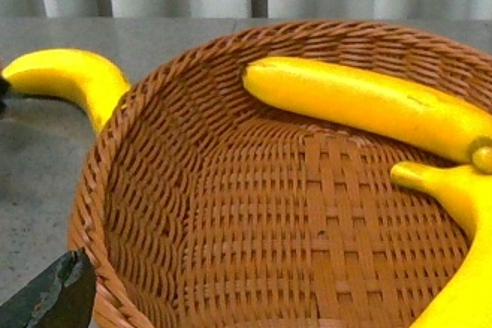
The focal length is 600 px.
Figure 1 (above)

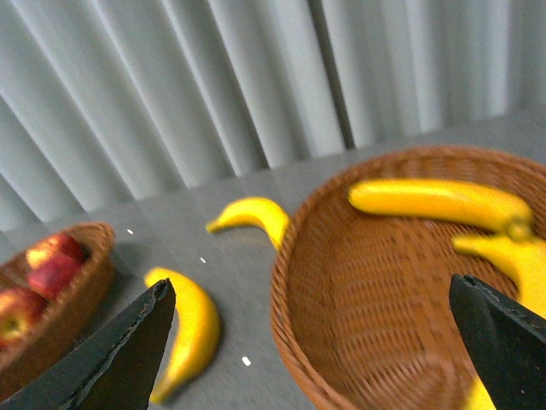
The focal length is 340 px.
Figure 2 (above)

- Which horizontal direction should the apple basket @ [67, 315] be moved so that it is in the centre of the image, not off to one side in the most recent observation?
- right
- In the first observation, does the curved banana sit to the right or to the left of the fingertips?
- right
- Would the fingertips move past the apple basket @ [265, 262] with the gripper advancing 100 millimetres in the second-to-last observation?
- nope
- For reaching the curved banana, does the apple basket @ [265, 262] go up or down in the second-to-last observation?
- up
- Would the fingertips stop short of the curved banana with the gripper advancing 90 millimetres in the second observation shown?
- yep
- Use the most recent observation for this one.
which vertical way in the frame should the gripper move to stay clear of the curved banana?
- up
